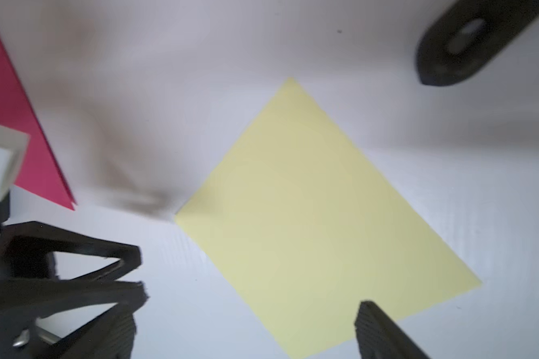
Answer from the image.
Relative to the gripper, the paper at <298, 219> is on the right.
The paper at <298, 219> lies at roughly 174 mm from the camera.
